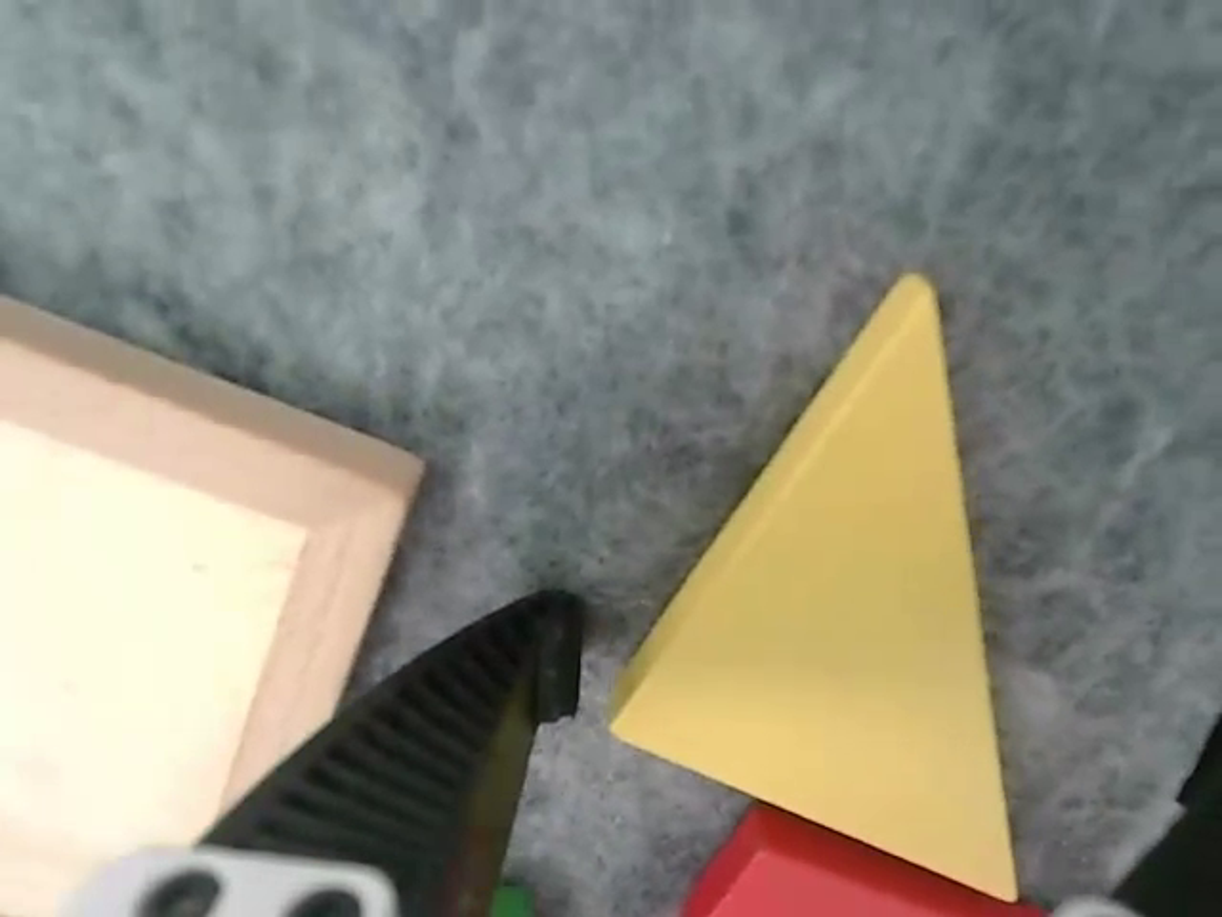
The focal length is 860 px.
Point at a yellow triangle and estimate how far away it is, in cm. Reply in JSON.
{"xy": [839, 610], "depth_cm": 10.9}
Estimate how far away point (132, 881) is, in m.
0.069
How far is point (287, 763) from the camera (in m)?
0.087
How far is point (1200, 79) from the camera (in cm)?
9.0
